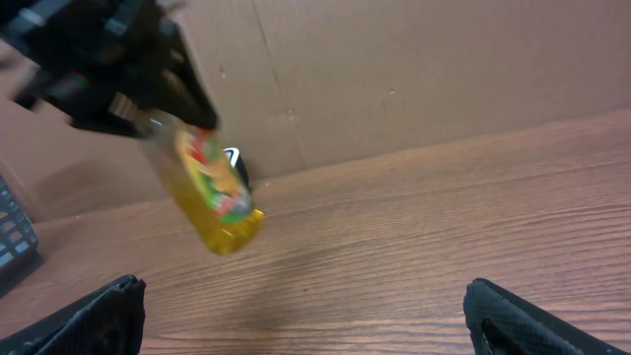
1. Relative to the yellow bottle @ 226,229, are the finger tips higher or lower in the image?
Lower.
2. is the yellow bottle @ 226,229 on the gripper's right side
No.
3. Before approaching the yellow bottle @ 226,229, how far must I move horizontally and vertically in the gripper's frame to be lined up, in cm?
Left: 7.1 cm, down: 7.6 cm.
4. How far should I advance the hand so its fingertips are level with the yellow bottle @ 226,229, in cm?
14.7 cm.
